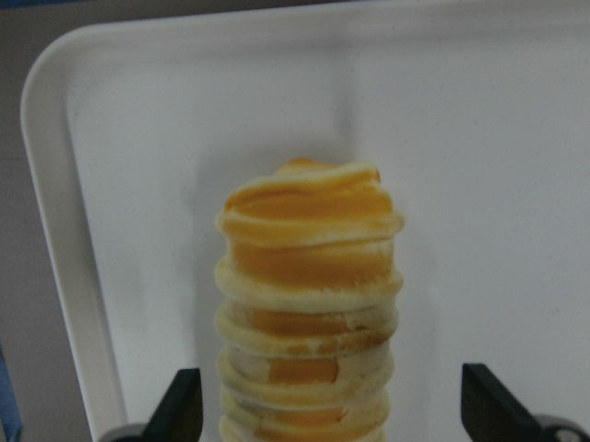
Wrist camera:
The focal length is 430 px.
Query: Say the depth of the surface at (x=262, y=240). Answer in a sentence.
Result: Looking through the camera, the surface at (x=262, y=240) is about 0.136 meters away.
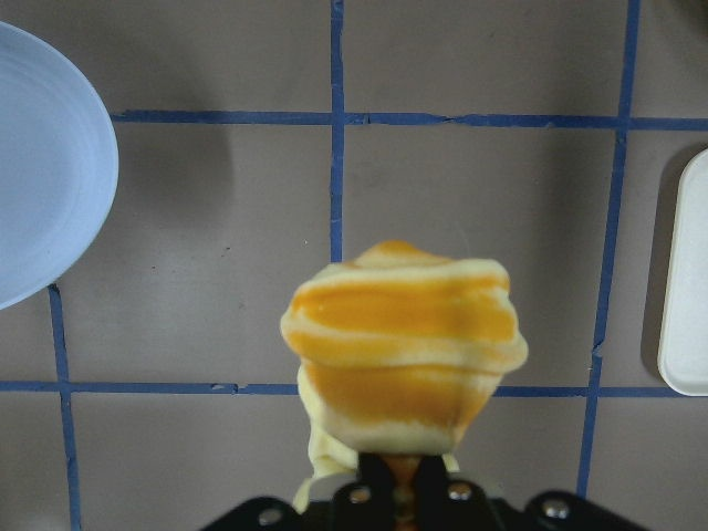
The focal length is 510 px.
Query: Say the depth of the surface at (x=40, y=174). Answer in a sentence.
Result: Looking through the camera, the surface at (x=40, y=174) is about 0.427 meters away.
